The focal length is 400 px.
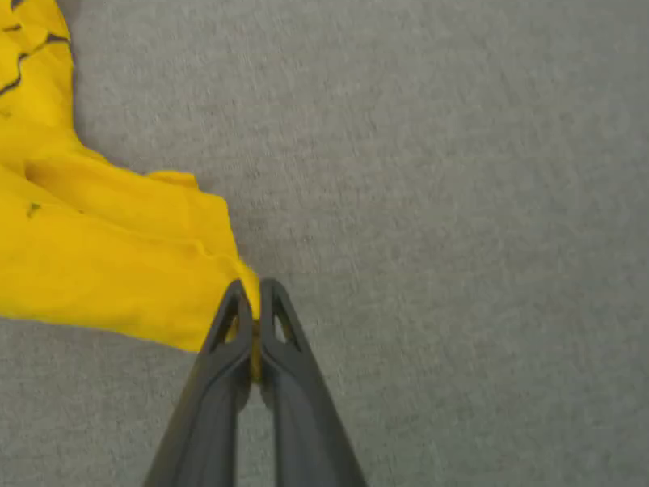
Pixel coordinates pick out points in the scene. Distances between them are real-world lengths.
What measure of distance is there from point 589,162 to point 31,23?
274 millimetres

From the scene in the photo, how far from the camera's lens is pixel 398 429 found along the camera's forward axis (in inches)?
5.85

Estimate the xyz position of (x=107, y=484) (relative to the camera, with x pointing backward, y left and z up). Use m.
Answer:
(-0.144, 0.085, -0.096)

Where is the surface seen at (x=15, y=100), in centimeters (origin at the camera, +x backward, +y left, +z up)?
(-16.6, 14.7, 6.9)

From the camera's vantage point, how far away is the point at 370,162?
177 millimetres

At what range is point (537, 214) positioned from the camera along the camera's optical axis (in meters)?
0.174

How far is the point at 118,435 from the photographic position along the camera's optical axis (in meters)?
0.146

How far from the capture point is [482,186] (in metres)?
0.178

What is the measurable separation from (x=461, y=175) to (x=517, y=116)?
0.128ft

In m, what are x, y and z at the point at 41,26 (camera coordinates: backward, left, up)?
(-0.183, 0.147, 0.115)

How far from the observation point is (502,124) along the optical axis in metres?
0.186

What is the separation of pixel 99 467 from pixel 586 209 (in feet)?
0.722

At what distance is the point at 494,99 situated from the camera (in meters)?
0.188

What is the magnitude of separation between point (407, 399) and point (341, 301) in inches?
1.65

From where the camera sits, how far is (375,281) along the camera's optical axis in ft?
0.535

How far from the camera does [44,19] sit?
18.5cm
